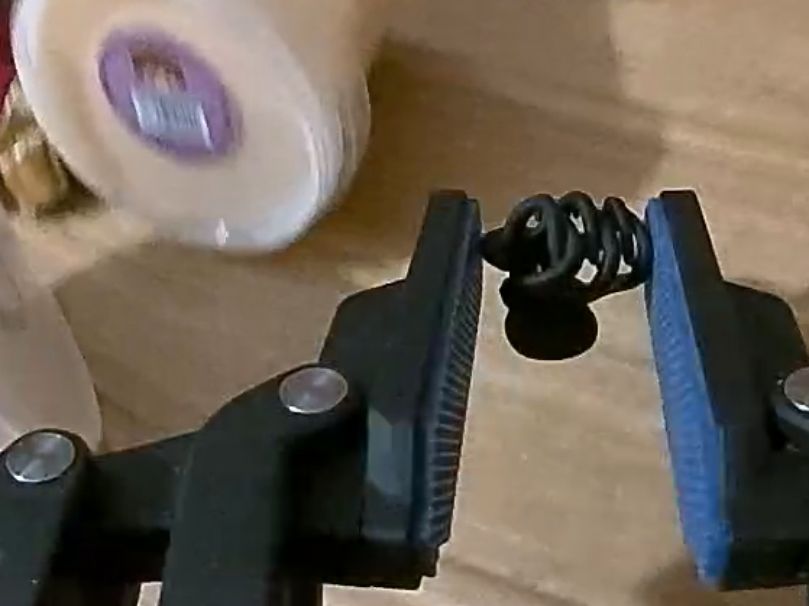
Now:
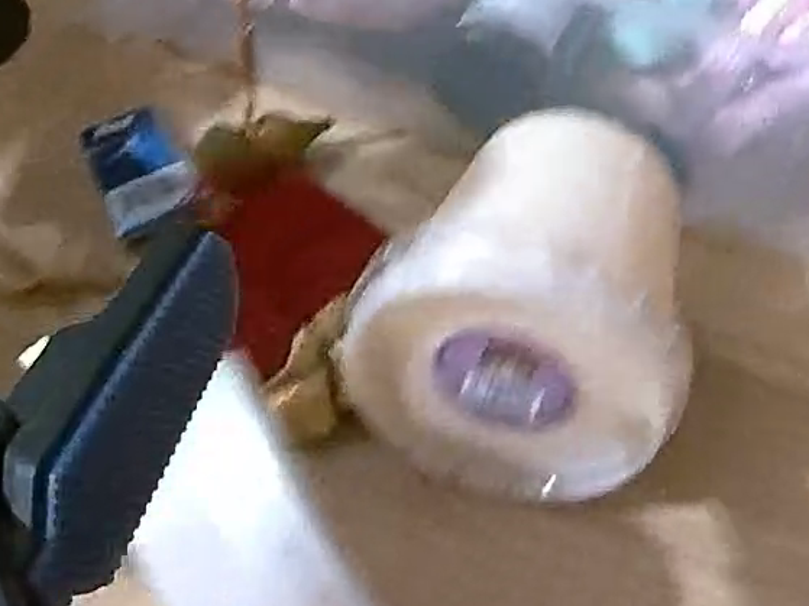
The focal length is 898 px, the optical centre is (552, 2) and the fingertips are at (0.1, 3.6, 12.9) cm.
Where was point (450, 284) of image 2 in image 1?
out of view
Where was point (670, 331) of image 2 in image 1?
[320, 18]
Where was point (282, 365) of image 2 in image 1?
out of view
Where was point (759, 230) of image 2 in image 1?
out of view
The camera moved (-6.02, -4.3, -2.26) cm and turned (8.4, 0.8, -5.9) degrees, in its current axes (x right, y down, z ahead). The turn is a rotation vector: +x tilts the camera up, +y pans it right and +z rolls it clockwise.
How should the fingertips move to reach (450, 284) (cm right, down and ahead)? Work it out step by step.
Match in image 1: out of view, so can't triangulate
Estimated depth ≈ 15.0 cm
Right of the camera ≈ -1.8 cm
Down from the camera ≈ 4.9 cm
Offset = (right, down, depth) - fingertips = (-1.8, 4.9, 15.0) - (0.1, 3.6, 12.9) = (-1.9, 1.3, 2.1) cm
Between the fingers? no
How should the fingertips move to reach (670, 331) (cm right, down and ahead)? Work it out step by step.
Match in image 1: (320, 18)
Lens distortion: significant, but it mostly cancels in the depth
Without the rotation = (320, 18) rotated by (-8.4, -0.8, 5.9) degrees = (297, 126)
Parallax in x = 297 - 670 = -373 px
Pixels from centre = 297 - 552 = -255 px
Depth = (focal length * move right - pixels from centre * move ahead) / parallax = (898 * (-6.02) - (-255) * (-2.26)) / (-373) = (-5405.96 - 576.3) / (-373) = -5982.26 / (-373) = 16.0 cm
Right of the camera ≈ 2.2 cm
Down from the camera ≈ 6.2 cm
Offset = (right, down, depth) - fingertips = (2.2, 6.2, 16.0) - (0.1, 3.6, 12.9) = (2.1, 2.6, 3.1) cm
Between the fingers? no
